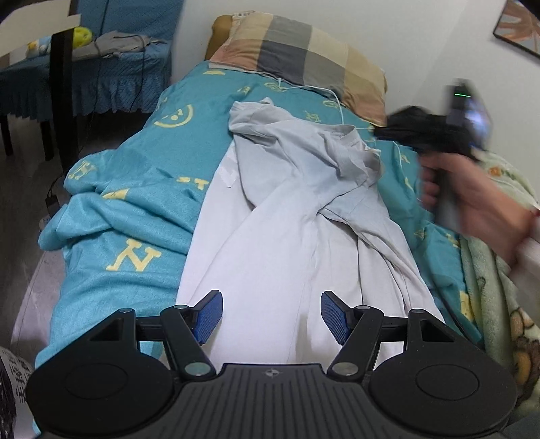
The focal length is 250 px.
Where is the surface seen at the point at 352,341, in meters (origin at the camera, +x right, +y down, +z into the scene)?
(0.025, 0.034, 0.074)

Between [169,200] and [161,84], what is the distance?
2.544ft

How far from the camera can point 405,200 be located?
0.535 meters

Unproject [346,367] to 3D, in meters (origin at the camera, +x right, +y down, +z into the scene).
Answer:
(0.020, 0.036, 0.062)

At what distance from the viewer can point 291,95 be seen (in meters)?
0.679

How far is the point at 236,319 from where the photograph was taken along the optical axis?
0.671ft

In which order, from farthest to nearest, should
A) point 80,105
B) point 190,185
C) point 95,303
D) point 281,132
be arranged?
point 80,105 > point 281,132 > point 190,185 > point 95,303

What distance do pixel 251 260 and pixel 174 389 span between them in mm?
180

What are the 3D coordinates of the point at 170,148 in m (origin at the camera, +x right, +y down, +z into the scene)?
(-0.156, -0.134, 0.347)

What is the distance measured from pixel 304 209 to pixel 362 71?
0.924 metres

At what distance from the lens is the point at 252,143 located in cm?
37.7

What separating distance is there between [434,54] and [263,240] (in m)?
1.458

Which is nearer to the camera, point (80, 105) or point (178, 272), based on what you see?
point (178, 272)

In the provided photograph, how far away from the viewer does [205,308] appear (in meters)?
0.116

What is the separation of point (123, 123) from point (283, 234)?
44.95 inches

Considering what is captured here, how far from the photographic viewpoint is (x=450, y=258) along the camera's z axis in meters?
0.467

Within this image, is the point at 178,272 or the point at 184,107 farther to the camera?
the point at 184,107

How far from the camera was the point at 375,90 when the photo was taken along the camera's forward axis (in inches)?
34.47

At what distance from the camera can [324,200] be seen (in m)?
0.336

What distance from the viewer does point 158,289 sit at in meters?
0.215

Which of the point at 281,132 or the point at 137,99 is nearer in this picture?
the point at 281,132

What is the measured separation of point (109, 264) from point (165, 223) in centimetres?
7.7

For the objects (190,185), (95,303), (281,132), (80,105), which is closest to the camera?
(95,303)
